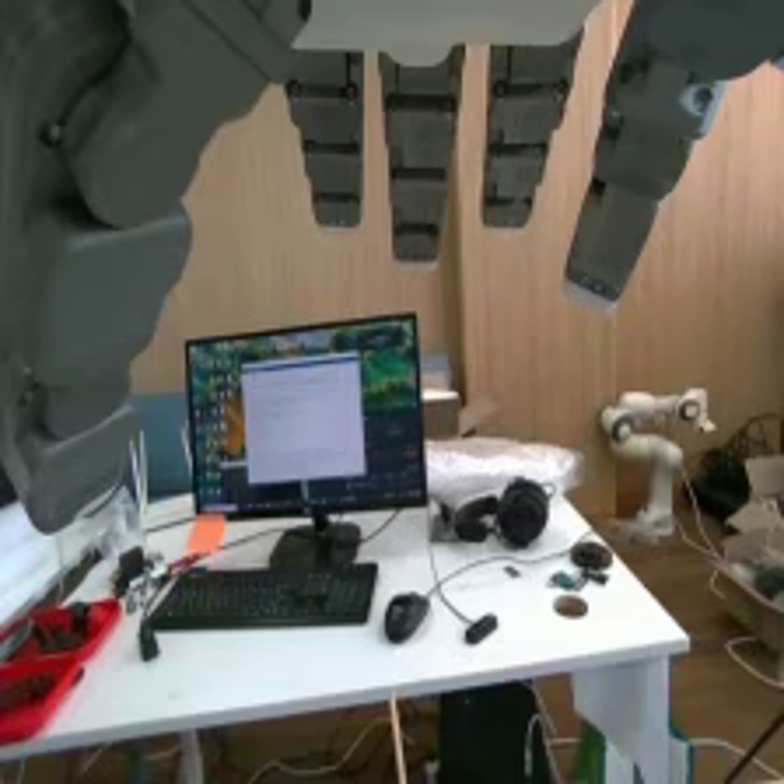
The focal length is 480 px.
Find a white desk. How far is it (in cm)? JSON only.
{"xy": [456, 656], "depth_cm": 77.7}
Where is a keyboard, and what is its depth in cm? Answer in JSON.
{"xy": [264, 596], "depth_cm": 95.4}
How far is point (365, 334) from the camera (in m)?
1.07
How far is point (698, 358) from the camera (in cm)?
277.4
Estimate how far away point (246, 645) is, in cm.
85.5
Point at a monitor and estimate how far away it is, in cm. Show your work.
Location: (306, 421)
Edge pixels: (194, 449), (422, 436)
Span in the image = √((422 - 194)² + (449 - 436)²) = 228 px
True span ≈ 52.9 cm
Depth = focal length × true span / span in the image = 480 × 52.9 / 228 = 111.4 cm
